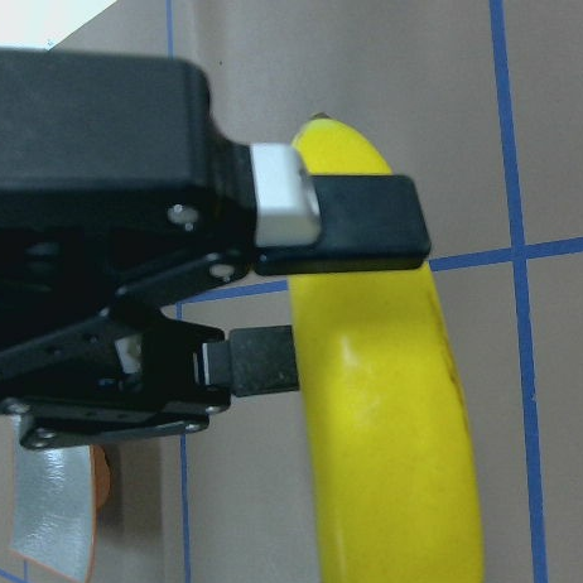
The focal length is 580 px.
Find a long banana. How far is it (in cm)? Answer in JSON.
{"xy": [399, 520], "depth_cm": 12.8}
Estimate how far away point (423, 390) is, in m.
0.14
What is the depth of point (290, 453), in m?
0.55
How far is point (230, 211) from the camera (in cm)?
10.9
